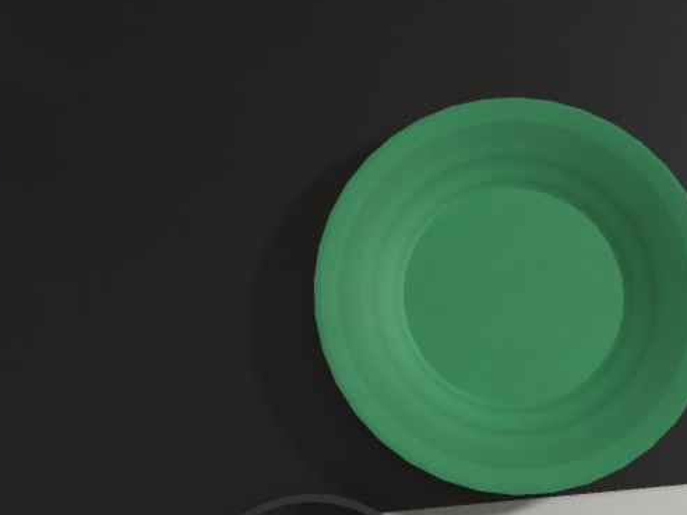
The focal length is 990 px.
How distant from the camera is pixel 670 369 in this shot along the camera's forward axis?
410mm

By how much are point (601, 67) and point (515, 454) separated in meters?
0.187

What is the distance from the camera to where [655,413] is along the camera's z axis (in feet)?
1.326

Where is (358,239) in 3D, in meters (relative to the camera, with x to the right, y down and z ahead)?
(0.007, -0.008, 0.436)

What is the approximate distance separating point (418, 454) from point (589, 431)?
0.073 metres

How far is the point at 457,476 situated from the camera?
40.3 cm

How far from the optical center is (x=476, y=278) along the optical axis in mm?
438

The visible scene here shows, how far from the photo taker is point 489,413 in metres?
0.421

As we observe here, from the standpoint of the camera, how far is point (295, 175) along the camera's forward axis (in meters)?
0.461

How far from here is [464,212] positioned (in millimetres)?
446

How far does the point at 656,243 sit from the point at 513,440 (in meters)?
0.107

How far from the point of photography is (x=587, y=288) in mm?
433

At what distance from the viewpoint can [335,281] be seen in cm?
43.0

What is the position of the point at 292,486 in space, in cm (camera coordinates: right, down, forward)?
(-2.1, 9.7, 42.8)

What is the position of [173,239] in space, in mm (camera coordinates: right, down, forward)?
(-76, -8, 458)

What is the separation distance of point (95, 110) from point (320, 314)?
150 mm
